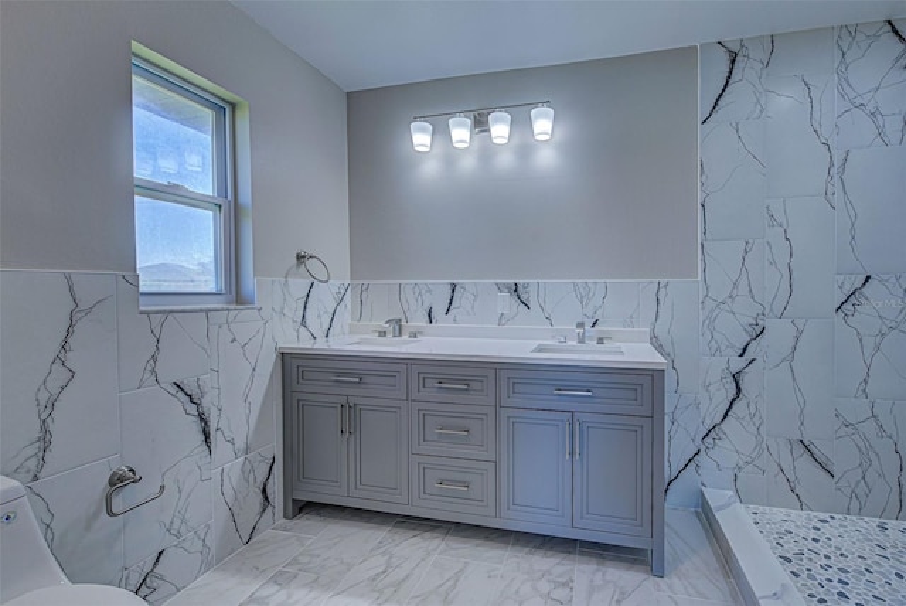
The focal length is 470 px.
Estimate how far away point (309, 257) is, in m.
2.678
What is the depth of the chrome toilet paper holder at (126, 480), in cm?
156.2
